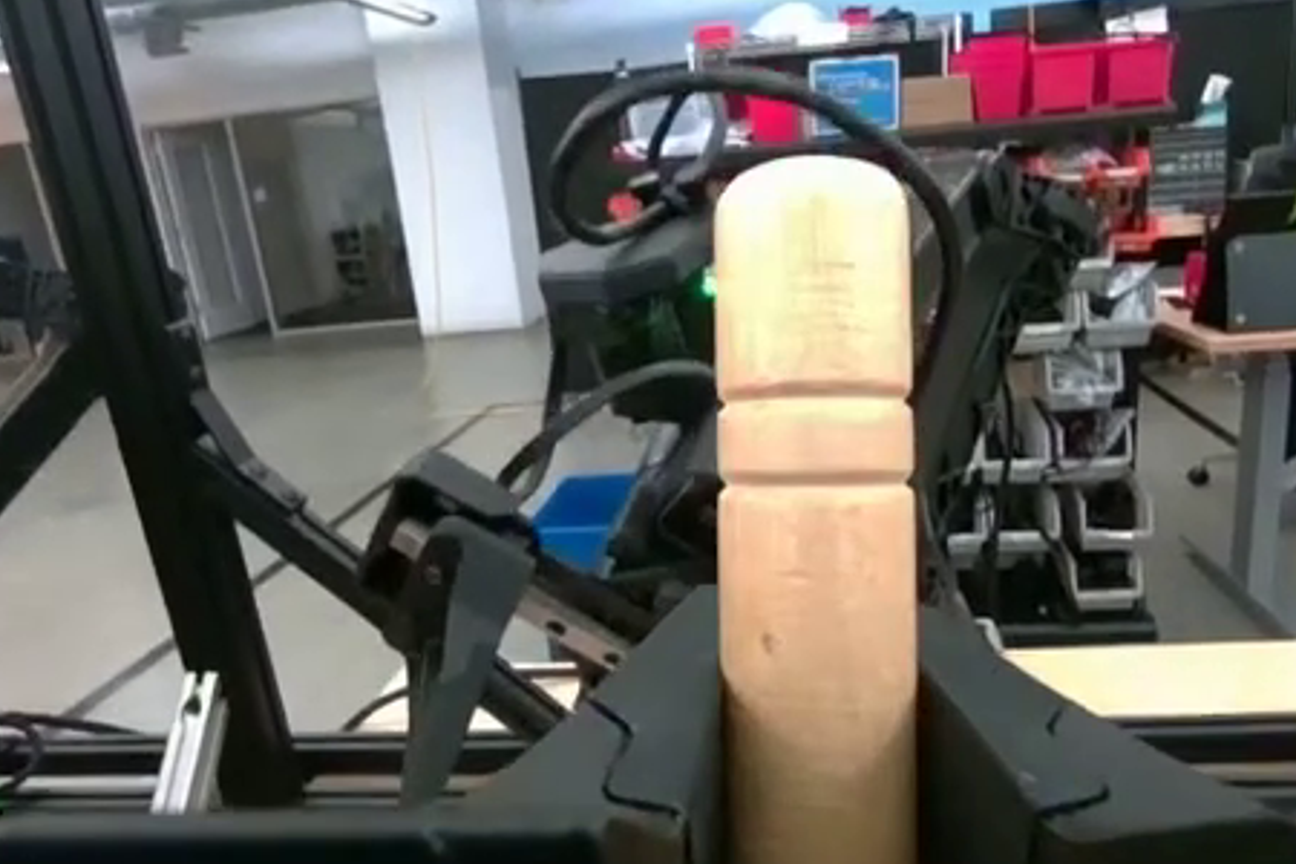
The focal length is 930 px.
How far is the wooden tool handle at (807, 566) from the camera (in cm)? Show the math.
True size ~ 1.6 cm
Edges: (720, 567), (913, 565)
Size in pixels = sqrt((913 - 720)**2 + (567 - 565)**2) = 193 px
Depth = focal length * true size / size in pixels = 930 * 1.6 / 193 = 7.7 cm
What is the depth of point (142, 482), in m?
0.466
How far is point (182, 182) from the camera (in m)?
5.000
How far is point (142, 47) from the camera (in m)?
4.807
